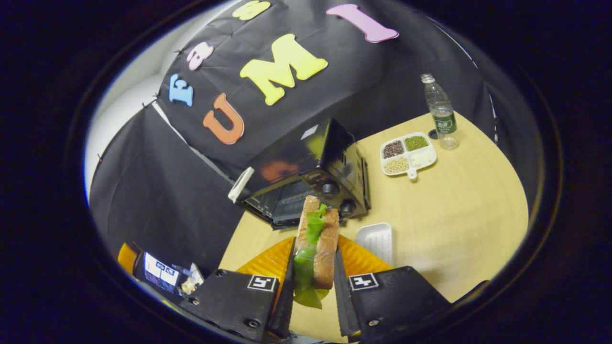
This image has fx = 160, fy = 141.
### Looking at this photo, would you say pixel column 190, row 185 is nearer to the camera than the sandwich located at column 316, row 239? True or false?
False.

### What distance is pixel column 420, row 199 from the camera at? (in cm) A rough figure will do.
26 centimetres.

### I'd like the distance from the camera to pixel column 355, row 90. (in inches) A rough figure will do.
19 inches.

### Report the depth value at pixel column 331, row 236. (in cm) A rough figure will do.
12 centimetres.

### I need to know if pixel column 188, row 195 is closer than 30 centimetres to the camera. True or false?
False.

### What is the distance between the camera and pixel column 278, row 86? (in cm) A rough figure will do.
56 centimetres.

